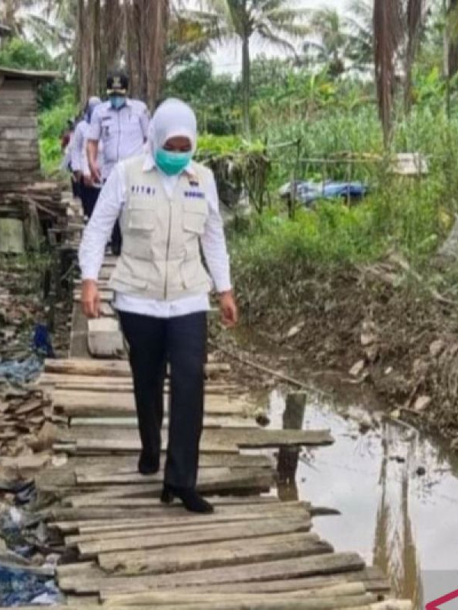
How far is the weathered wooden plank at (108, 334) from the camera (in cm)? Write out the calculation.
Opposite edges: (105, 316), (105, 358)
Actual size: about 27.9 cm
Size in the image = 358 - 316 = 42 px
Focal length: about 930 px
Depth = focal length * actual size / size in the image = 930 * 27.9 / 42 = 617.8 cm
